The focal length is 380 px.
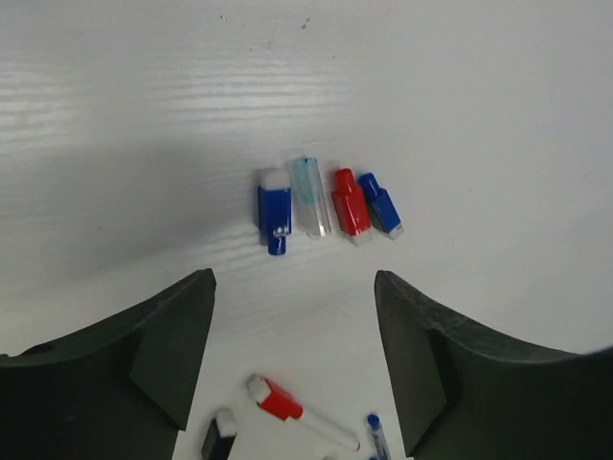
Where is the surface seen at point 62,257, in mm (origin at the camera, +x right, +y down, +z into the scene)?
(-97, 9, 146)

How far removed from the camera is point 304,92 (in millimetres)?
168

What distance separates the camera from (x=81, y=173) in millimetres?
140

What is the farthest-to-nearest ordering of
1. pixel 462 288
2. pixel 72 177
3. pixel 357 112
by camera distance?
pixel 462 288, pixel 357 112, pixel 72 177

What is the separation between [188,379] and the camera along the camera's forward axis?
0.116 metres

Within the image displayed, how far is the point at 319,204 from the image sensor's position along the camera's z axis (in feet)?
0.597

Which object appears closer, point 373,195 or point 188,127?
point 188,127

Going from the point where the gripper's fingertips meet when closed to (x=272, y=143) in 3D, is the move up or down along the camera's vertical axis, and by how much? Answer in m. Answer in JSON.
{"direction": "up", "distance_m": 0.058}

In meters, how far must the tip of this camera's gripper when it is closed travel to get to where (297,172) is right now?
0.052

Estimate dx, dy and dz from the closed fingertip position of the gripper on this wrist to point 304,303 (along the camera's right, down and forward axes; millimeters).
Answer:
(3, 21, 58)

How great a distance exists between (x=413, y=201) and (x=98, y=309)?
0.170 metres

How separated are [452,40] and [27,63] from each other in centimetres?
18.8

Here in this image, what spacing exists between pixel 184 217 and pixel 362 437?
21.2cm

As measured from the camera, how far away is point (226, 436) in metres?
0.199

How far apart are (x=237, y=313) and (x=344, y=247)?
0.067 meters

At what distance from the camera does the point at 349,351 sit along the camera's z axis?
235 millimetres

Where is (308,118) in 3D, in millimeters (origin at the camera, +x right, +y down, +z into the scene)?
(0, -54, 173)

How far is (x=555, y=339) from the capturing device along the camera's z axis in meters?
0.359

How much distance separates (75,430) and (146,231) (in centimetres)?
10.3

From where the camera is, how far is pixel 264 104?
16.2 cm

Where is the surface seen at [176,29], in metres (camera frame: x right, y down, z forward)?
(-0.049, -0.077, 0.138)

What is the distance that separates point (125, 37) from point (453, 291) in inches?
9.41

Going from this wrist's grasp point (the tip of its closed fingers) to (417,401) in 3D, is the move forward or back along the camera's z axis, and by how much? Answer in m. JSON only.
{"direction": "back", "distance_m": 0.057}

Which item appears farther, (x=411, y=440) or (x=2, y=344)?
(x=2, y=344)

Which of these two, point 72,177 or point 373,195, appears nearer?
point 72,177

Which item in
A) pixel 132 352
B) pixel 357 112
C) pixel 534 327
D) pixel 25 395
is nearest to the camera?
pixel 25 395

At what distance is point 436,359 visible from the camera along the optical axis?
0.254 ft
